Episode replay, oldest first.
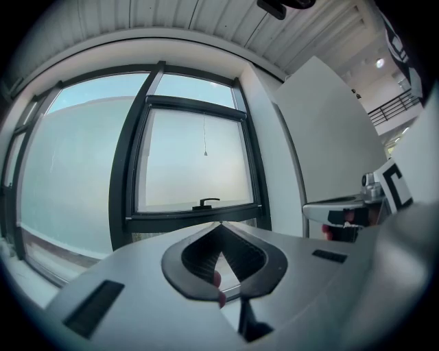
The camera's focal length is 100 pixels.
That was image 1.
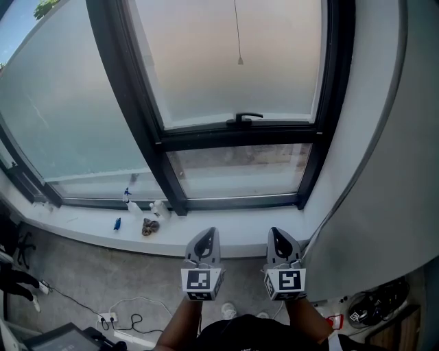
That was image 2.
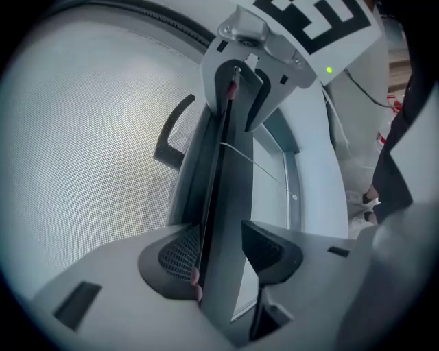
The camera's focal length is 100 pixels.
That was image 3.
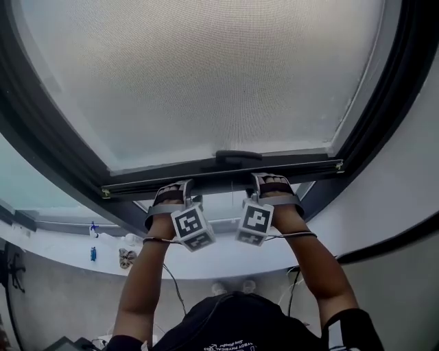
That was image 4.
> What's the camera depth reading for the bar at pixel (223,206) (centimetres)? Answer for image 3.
11.1
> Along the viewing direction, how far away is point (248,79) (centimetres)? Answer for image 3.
30.8
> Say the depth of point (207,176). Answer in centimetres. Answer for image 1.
70.1
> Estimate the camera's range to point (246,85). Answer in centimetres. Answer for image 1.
91.5
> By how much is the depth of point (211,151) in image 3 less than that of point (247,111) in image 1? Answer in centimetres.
76.9
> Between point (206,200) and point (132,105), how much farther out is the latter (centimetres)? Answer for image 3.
2.5
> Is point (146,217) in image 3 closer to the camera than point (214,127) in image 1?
yes
